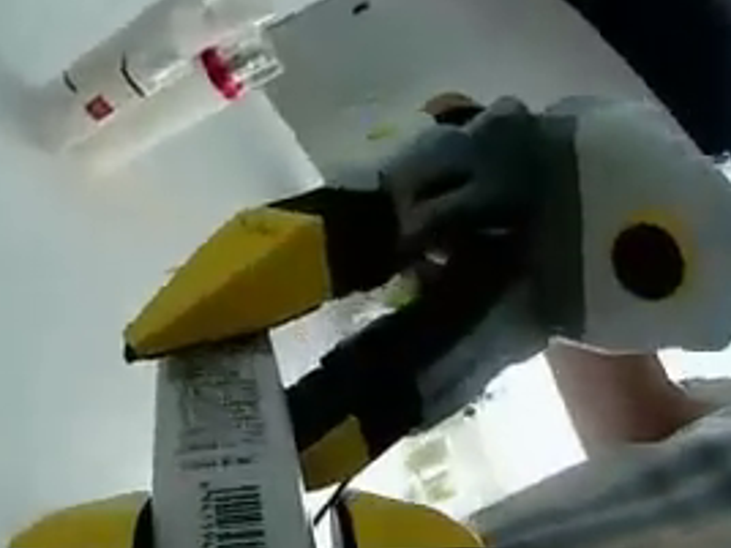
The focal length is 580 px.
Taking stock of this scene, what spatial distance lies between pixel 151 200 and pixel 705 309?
444 millimetres

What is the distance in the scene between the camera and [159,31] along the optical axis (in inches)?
13.23

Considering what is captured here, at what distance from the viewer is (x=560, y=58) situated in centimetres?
301.3

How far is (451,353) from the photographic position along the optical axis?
0.169 meters

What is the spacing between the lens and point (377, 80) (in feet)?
10.576

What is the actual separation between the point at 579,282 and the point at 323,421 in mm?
90

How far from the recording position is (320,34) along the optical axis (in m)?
3.454

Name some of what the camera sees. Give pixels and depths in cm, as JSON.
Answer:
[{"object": "tube", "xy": [235, 530], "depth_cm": 8.5}]

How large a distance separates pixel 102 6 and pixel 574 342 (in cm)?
59.6

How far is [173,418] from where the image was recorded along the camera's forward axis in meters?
0.107

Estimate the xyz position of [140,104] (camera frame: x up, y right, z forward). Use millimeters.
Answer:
(115, -150, 357)

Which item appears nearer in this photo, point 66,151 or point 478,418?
point 66,151

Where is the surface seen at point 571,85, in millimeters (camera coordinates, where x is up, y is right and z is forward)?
(995, 1183, 2943)

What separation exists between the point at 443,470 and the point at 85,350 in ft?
3.231

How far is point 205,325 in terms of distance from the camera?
0.380 feet

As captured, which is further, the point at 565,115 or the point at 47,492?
the point at 47,492

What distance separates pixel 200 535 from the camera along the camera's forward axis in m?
0.083

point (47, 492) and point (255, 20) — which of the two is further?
point (255, 20)
